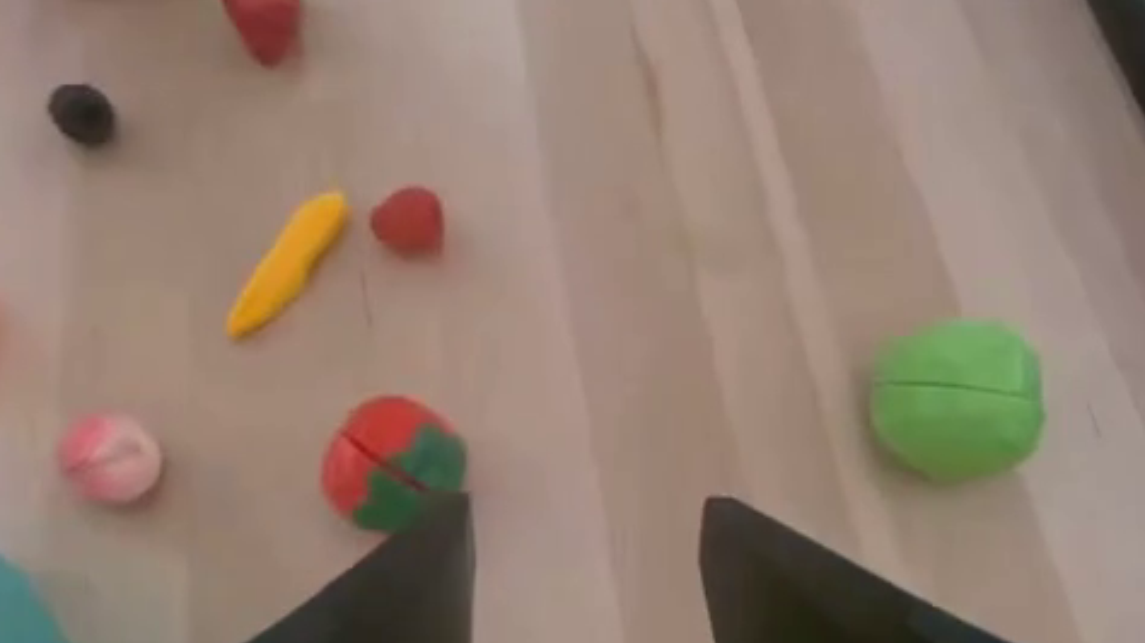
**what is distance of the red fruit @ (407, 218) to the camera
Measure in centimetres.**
28.6 cm

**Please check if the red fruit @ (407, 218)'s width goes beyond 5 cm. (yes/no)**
no

